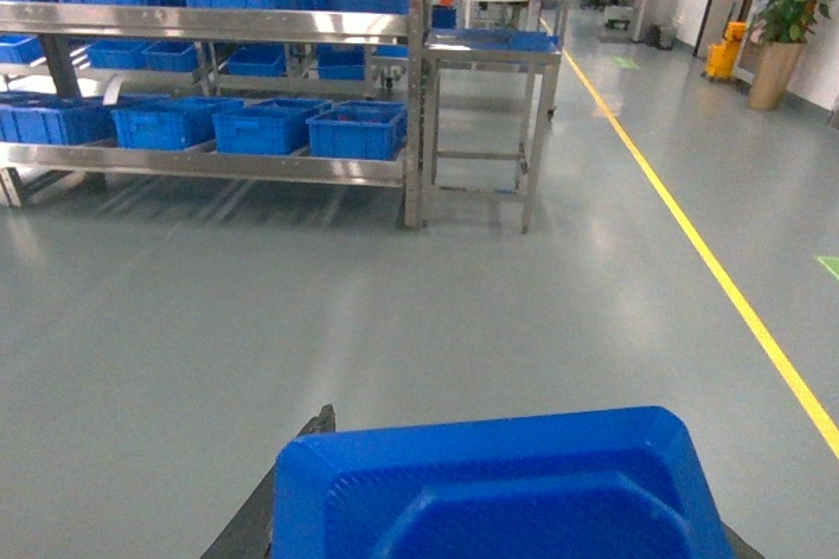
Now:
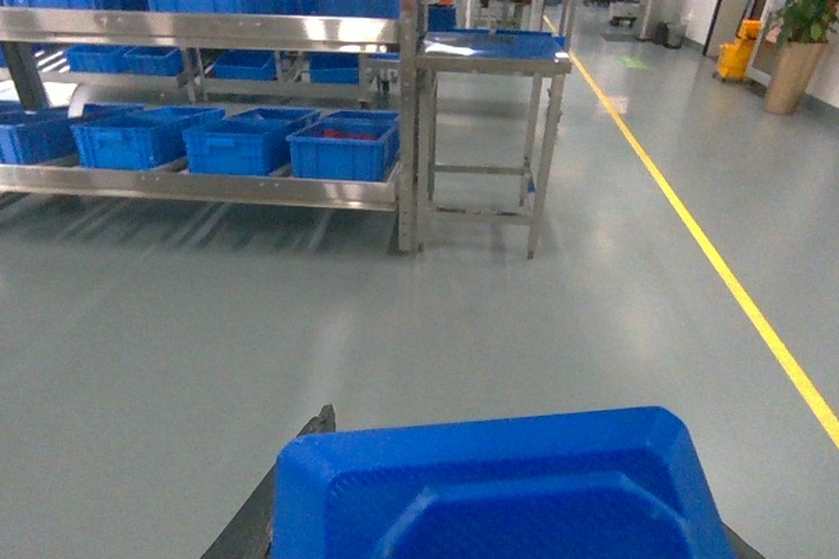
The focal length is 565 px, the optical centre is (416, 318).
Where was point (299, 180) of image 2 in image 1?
[317, 159]
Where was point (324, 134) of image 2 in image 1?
[339, 118]
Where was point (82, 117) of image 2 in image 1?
[117, 104]
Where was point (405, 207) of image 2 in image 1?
[411, 185]
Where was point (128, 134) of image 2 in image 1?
[162, 118]
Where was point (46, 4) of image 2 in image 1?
[97, 1]
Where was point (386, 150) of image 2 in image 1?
[394, 133]
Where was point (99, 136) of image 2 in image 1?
[136, 120]
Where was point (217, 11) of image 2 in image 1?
[248, 7]
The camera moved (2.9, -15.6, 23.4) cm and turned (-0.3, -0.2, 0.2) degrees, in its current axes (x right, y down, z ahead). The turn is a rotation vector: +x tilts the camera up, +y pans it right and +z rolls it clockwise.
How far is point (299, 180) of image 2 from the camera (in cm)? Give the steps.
Match in image 1: (317, 159)
Lens distortion: small
Corrected for the turn = (317, 159) rotated by (0.3, 0.2, -0.2) degrees = (318, 156)
Shift in y = 156 - 180 = -24 px
Pixels from centre = 156 - 318 = -162 px
Depth = (focal length · move down - pixels from centre · move ahead) / shift = (565 · (-15.6) - (-162) · 23.4) / (-24) = (-8814 - (-3790.8)) / (-24) = -5023.2 / (-24) = 209.3 cm
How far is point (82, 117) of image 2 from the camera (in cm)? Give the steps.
Match in image 1: (117, 104)
Lens distortion: small
Corrected for the turn = (117, 104) rotated by (0.3, 0.2, -0.2) degrees = (118, 102)
Shift in x = 118 - 82 = 36 px
Pixels from centre = 118 - 416 = -298 px
Depth = (focal length · move right - pixels from centre · move ahead) / shift = (565 · 2.9 - (-298) · 23.4) / 36 = (1638.5 - (-6973.2)) / 36 = 8611.7 / 36 = 239.2 cm
